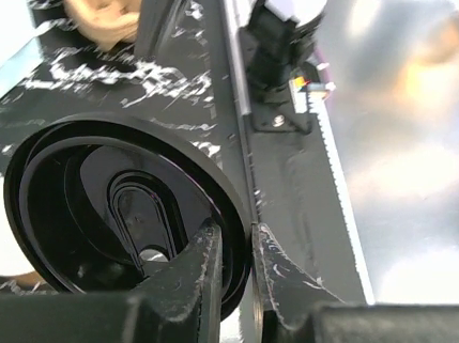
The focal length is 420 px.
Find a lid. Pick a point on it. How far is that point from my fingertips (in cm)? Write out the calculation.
Where the fingertips would meet: pixel (240, 233), depth ~ 14.9 cm
Lid: pixel (109, 193), depth ~ 14.7 cm
Ahead = object depth - fingertip depth = 14.7 - 14.9 = -0.2 cm
Right of the fingertips ~ -4.6 cm
Down from the fingertips ~ -1.4 cm
Straight-line distance = sqrt(ahead**2 + right**2 + down**2) = sqrt((-0.2)**2 + (-4.6)**2 + (-1.4)**2) = 4.8 cm
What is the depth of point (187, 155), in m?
0.122
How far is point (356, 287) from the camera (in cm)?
51.6
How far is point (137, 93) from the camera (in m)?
0.576
